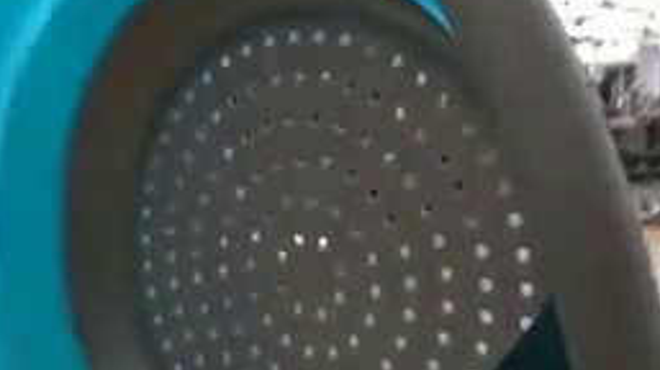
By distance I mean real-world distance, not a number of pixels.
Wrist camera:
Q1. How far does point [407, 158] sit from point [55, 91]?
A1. 8.3 centimeters

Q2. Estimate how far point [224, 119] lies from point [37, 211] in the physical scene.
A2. 5.2 centimeters

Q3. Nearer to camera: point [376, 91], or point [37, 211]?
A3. Point [376, 91]

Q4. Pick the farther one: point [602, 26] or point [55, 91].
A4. Point [602, 26]

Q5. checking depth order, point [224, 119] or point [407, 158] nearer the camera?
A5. Point [407, 158]

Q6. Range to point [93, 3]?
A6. 18.2 centimeters

